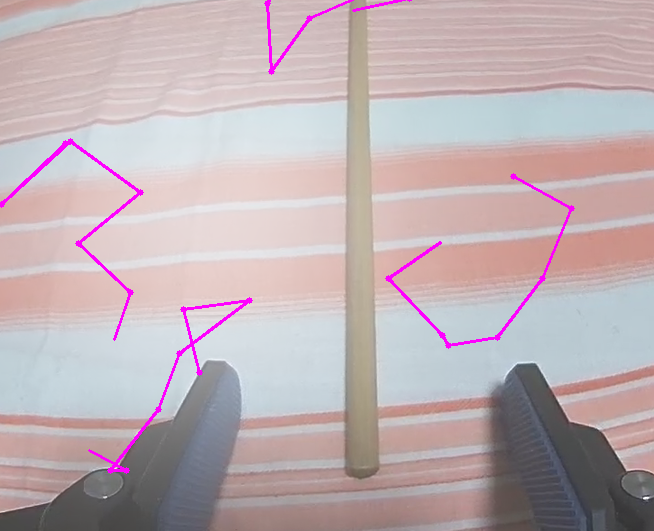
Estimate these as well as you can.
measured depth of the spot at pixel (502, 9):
21.2cm
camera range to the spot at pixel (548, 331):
12.8cm
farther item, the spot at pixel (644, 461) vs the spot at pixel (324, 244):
The spot at pixel (324, 244)
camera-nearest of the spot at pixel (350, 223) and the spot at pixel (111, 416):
The spot at pixel (111, 416)
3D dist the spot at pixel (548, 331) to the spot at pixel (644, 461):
4.0cm
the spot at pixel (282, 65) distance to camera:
19.4cm
